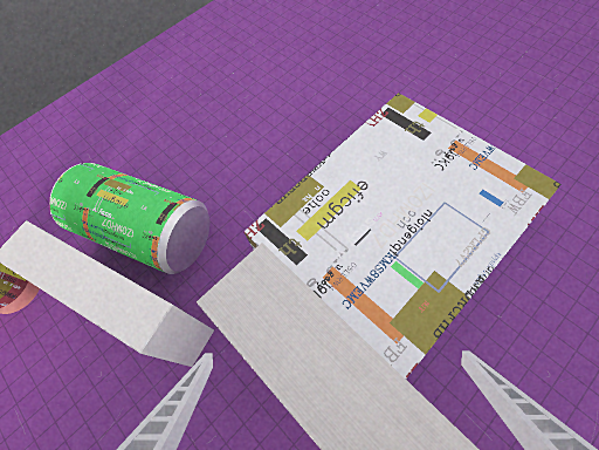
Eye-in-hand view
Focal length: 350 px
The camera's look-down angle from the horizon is 63 degrees.
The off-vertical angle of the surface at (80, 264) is 90 degrees.
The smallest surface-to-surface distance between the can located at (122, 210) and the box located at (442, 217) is 4.6 cm.
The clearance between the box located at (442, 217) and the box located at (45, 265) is 7.0 cm.
